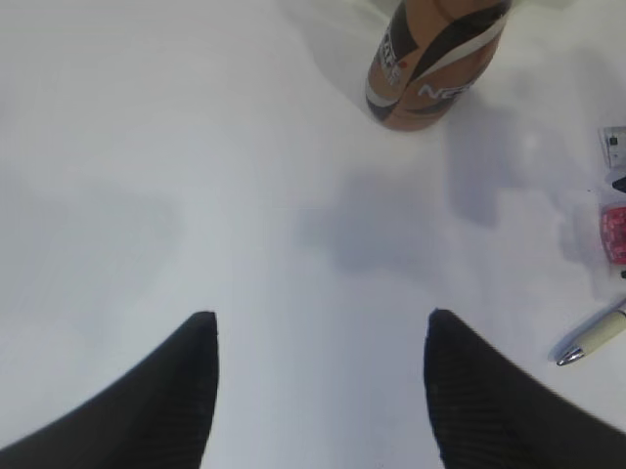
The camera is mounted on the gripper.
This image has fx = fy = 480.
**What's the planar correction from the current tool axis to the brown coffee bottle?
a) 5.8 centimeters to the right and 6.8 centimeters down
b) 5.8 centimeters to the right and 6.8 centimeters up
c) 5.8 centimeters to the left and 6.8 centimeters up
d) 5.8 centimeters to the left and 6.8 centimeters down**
b)

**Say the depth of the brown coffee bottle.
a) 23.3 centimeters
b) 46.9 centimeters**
a)

